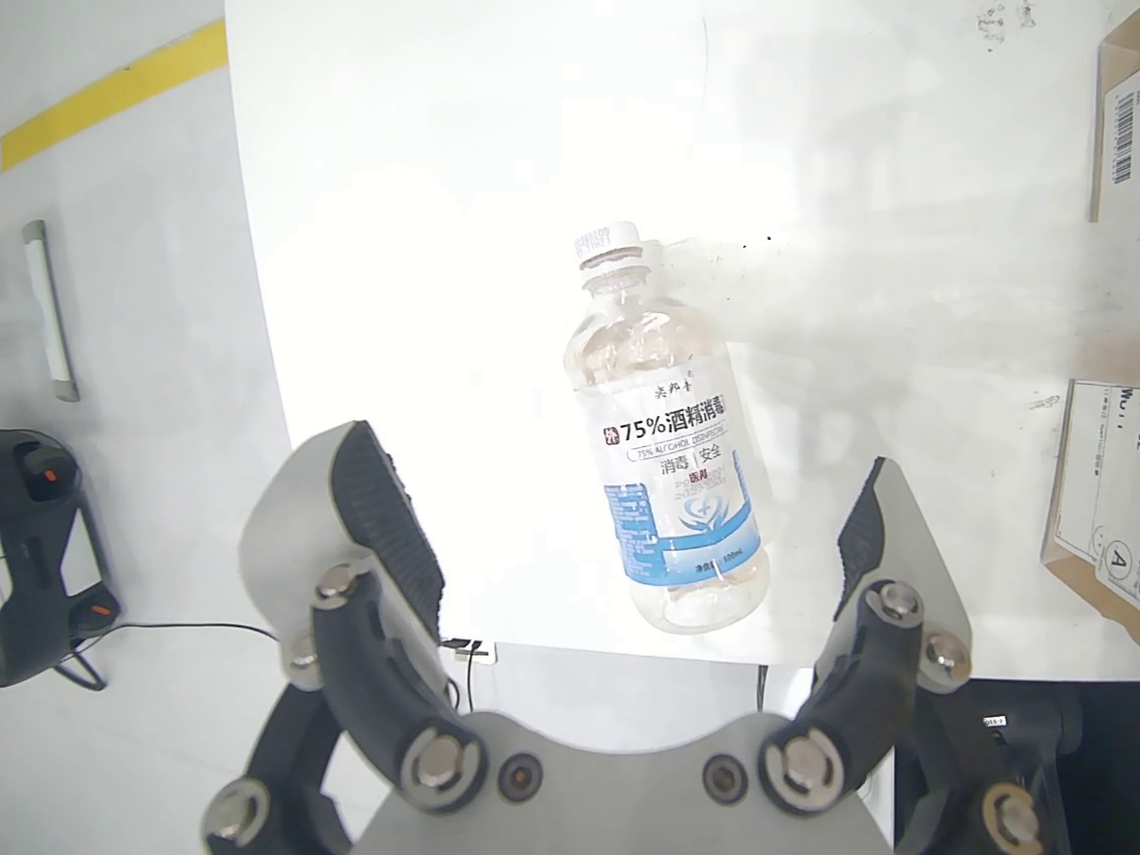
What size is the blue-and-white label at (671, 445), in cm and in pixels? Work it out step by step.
Actual size ~ 8.9 cm
Endpoints: (652, 372), (705, 578)
Size in the image = sqrt((705 - 652)**2 + (578 - 372)**2) = 213 px
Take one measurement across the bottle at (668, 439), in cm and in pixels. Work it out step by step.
Actual size ~ 17.7 cm
Endpoints: (607, 225), (723, 626)
Size in the image = sqrt((723 - 607)**2 + (626 - 225)**2) = 417 px
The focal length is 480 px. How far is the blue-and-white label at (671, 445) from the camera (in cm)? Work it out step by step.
Distance = focal length * actual size / size in the image = 480 * 8.9 / 213 = 20.1 cm
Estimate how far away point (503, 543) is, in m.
0.292
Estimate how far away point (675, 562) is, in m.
0.200
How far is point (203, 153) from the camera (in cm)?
95.6
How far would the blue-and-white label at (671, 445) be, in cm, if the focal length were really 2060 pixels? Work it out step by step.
Distance = focal length * actual size / size in the image = 2060 * 8.9 / 213 = 86.1 cm
